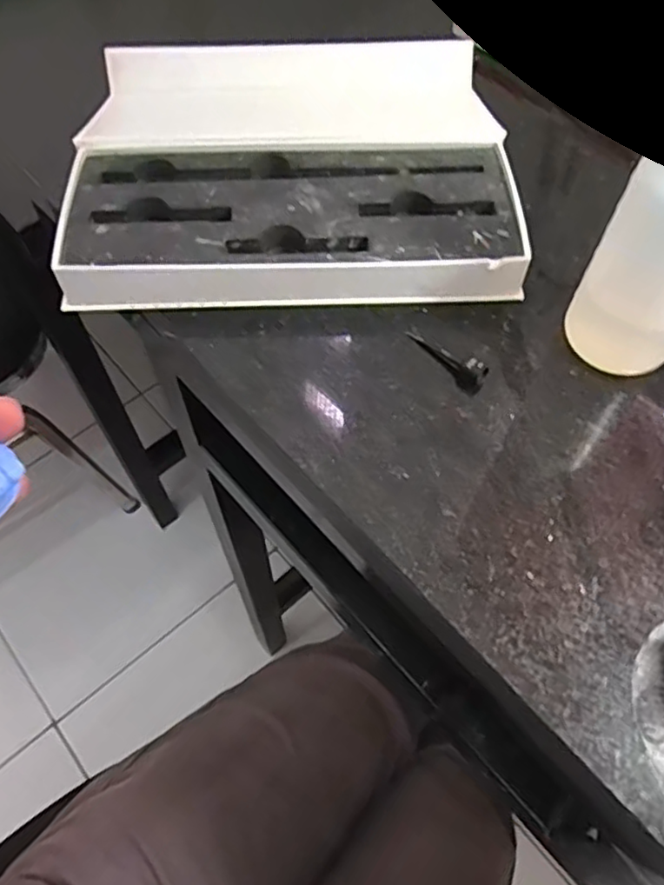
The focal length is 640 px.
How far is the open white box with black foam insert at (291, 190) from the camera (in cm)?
33.3
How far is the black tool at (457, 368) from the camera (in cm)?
28.0
